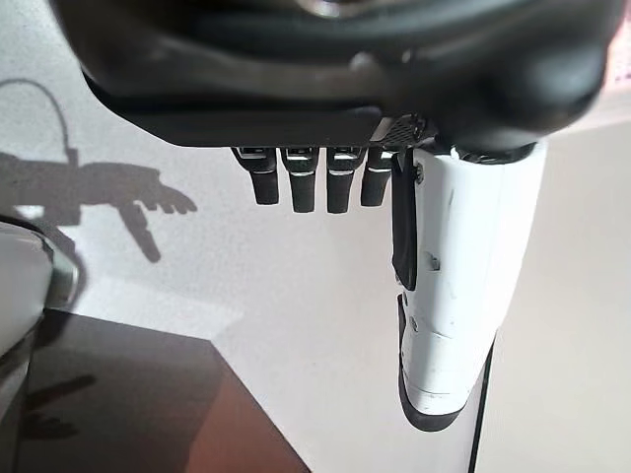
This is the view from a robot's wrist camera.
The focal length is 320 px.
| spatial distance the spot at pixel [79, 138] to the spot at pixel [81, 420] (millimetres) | 402 |
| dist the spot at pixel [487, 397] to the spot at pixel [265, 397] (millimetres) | 1150 |
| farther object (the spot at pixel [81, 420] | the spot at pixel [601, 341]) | spot at pixel [601, 341] |
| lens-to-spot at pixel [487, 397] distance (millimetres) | 1418 |
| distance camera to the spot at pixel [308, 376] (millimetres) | 828 |
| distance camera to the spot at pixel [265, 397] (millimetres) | 739 |
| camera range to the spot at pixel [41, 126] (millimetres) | 456 |
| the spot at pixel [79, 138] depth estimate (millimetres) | 486 |
